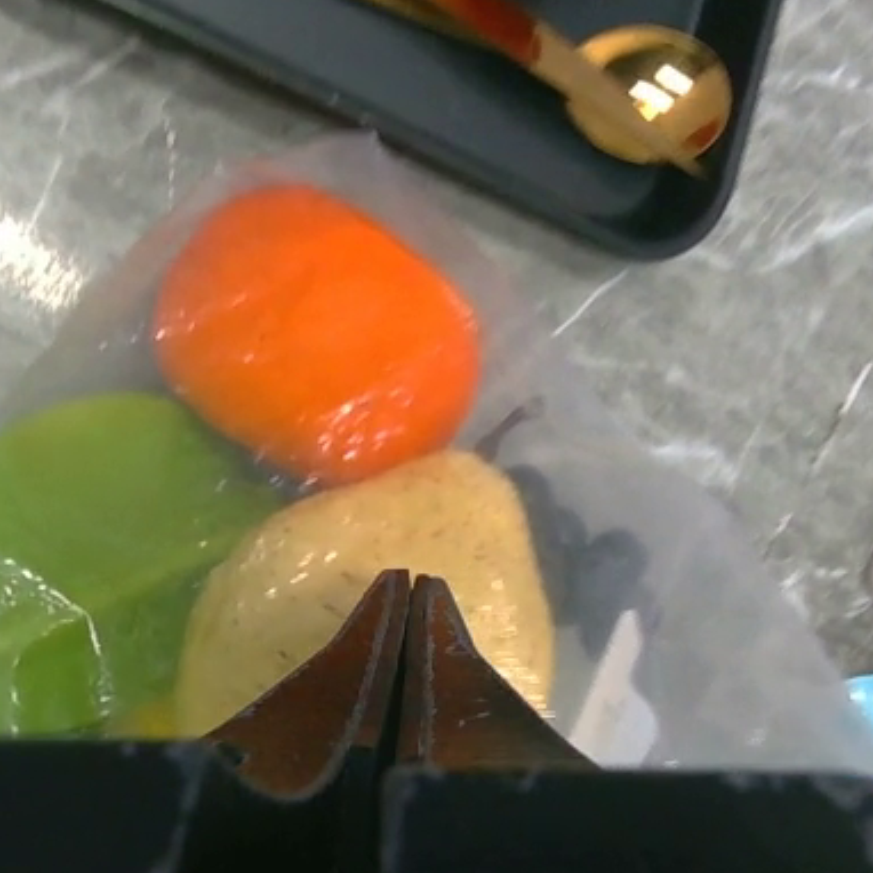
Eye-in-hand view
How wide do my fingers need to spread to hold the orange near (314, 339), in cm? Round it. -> 7 cm
